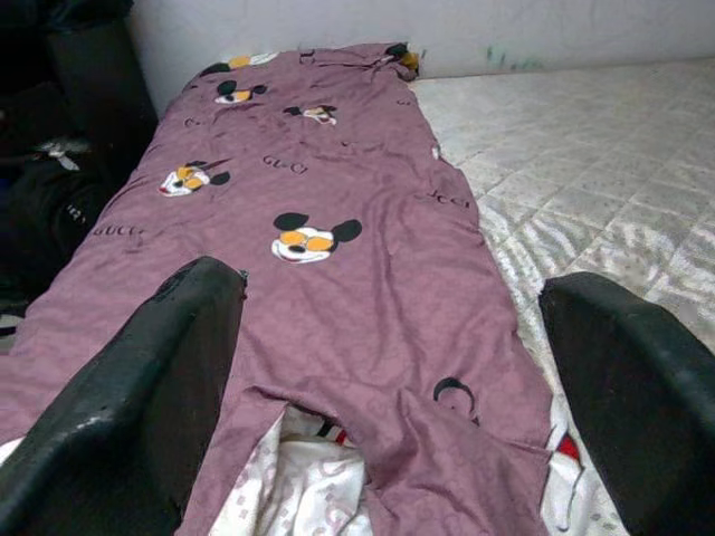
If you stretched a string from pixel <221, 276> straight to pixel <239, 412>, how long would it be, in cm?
27.2 centimeters
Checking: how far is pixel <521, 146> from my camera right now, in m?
0.916 meters
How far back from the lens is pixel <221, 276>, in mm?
88 millimeters
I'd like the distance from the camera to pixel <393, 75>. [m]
1.204 meters
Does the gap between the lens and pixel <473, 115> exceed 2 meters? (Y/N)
N
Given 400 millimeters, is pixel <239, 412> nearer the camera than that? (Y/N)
Y
